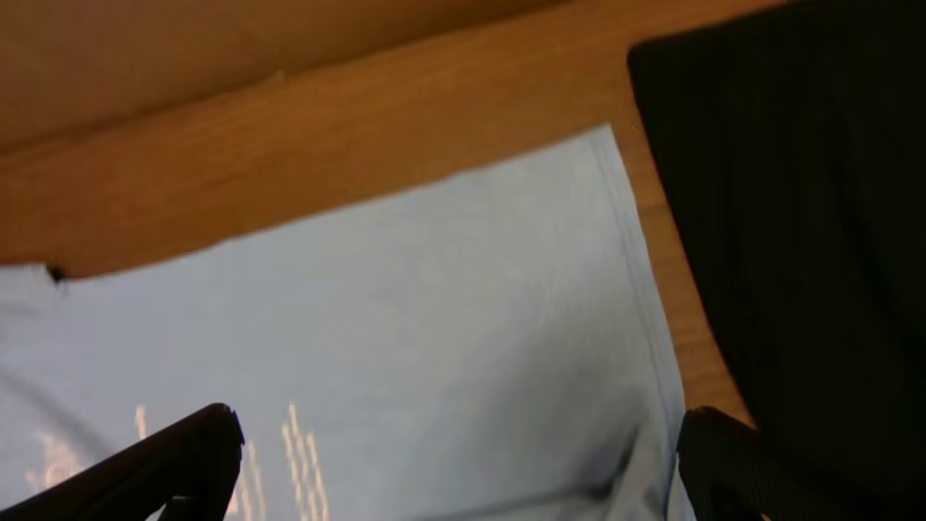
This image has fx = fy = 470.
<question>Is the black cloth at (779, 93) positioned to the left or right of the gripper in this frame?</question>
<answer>right</answer>
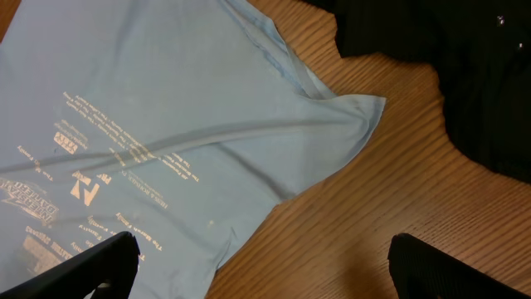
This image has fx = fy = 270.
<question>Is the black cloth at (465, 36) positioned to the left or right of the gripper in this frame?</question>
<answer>right</answer>
